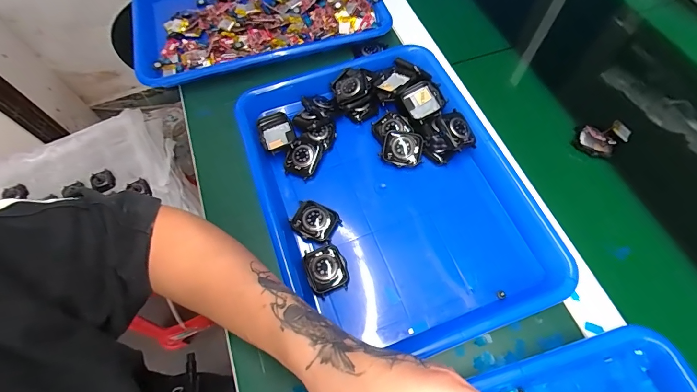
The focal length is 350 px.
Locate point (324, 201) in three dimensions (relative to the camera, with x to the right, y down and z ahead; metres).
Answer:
(-0.026, 0.006, 0.376)

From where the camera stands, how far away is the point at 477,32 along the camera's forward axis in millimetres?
815

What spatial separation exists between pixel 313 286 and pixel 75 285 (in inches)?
7.19

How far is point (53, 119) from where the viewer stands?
1019 mm

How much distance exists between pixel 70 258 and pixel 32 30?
1169 mm

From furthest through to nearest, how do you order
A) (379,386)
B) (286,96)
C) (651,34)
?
(651,34)
(286,96)
(379,386)

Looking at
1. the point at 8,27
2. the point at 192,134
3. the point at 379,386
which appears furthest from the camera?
the point at 8,27

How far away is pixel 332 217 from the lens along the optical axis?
360mm

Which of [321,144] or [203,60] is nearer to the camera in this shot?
[321,144]

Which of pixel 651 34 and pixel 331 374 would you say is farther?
pixel 651 34

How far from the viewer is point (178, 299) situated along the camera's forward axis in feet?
0.983

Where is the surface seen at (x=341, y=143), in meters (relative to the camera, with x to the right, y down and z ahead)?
(-0.008, -0.062, 0.410)

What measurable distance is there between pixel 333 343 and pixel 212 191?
36.9 cm

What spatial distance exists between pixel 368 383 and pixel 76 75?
1411 millimetres

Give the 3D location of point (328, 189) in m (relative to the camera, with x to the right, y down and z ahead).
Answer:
(-0.022, -0.008, 0.384)

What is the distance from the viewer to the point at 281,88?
1.388 feet

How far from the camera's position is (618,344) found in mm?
285

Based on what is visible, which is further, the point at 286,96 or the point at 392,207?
the point at 286,96

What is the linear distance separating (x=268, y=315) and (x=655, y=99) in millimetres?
749

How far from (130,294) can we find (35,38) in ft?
3.822

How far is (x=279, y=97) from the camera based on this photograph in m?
0.423

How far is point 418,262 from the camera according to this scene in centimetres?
34.8

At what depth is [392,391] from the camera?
0.190 metres
